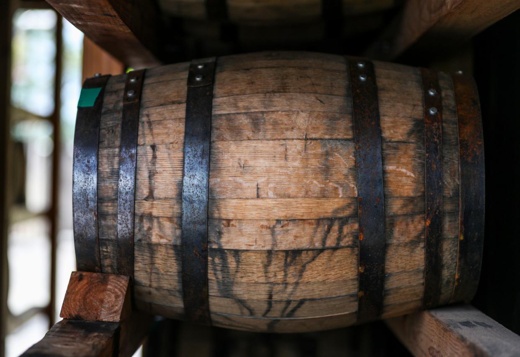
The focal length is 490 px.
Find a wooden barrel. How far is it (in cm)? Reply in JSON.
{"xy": [292, 189], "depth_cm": 95.4}
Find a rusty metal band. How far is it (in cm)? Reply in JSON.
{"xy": [197, 190], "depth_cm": 96.6}
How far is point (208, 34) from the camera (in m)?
1.38
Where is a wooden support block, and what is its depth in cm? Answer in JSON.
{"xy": [96, 298], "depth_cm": 103.3}
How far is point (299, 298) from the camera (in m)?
0.99
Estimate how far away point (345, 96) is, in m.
1.02
